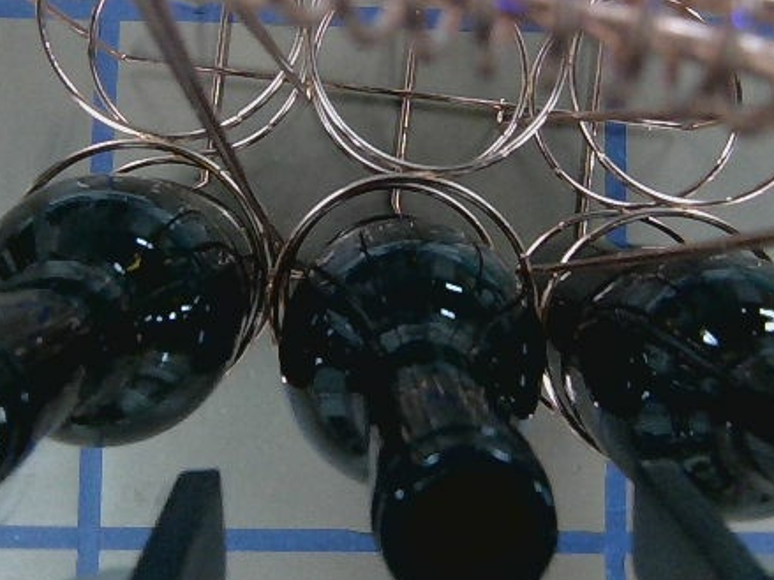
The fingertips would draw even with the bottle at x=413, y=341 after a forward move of 0.030 meters.
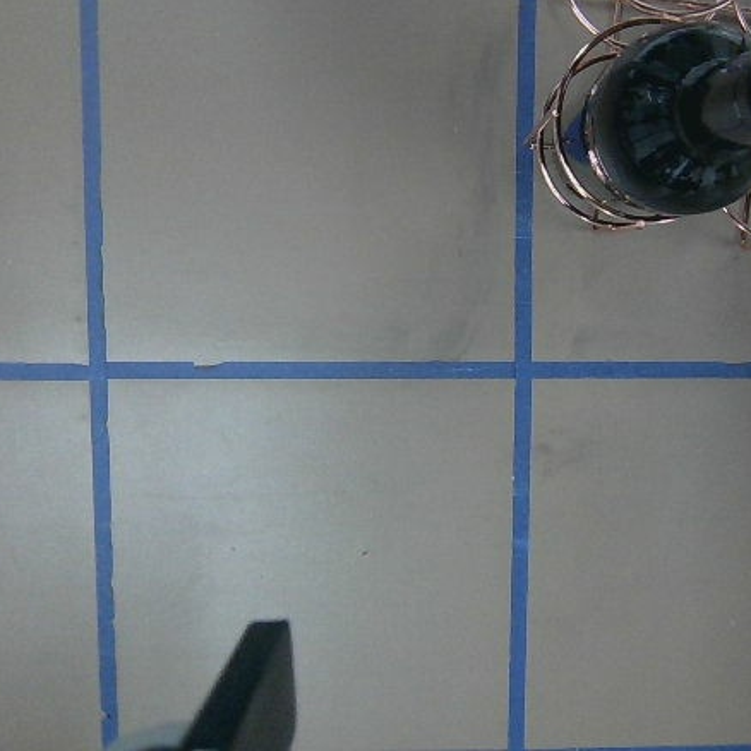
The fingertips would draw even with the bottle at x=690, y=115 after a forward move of 0.111 meters.
